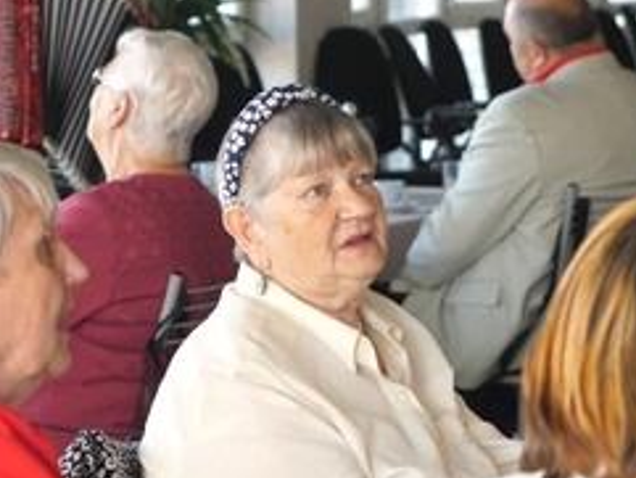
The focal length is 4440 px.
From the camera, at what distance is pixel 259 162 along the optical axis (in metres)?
5.66

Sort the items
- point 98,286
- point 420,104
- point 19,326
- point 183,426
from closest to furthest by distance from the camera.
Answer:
point 19,326, point 183,426, point 98,286, point 420,104

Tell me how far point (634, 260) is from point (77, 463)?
1.73 meters

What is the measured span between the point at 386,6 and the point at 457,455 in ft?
43.0

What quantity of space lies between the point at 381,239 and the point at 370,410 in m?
0.31

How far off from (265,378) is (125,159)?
87.7 inches

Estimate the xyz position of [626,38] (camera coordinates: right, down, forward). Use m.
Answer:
(1.52, -0.99, 21.91)

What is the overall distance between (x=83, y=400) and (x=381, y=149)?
401 inches

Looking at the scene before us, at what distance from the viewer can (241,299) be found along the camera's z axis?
538 centimetres

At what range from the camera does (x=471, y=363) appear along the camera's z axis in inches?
384

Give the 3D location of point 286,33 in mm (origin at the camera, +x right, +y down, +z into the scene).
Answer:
(-117, -761, 16417)

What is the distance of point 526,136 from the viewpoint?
9743 mm

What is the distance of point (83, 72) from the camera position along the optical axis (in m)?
9.80

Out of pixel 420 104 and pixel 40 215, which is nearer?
pixel 40 215

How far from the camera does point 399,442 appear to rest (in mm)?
5363

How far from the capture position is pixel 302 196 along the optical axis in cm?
560

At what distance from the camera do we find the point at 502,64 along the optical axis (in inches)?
773

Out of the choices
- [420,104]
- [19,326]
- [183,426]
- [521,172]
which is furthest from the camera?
[420,104]

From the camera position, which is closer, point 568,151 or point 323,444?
point 323,444

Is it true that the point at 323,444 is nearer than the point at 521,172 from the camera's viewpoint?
Yes

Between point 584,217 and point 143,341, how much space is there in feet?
8.86

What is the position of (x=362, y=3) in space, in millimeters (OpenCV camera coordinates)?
(186, -975, 18434)

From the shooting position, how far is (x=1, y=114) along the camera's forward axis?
31.6ft
